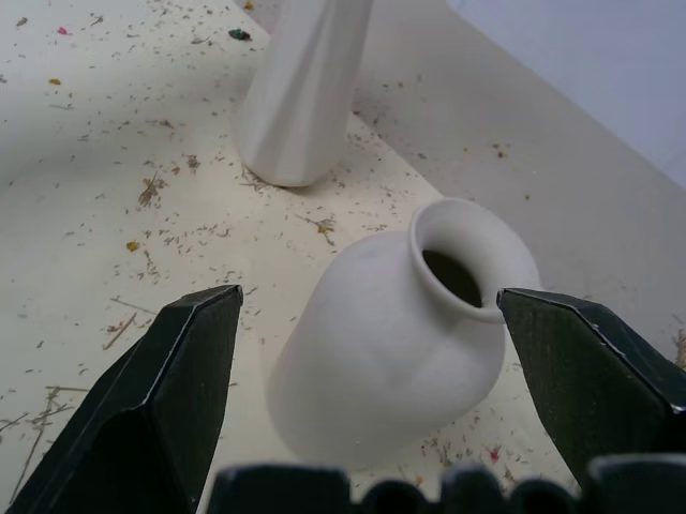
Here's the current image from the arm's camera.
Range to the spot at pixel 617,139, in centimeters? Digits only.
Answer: 58.0
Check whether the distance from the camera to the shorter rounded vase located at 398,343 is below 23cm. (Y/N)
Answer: Y
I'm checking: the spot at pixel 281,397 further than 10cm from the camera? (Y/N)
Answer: Y
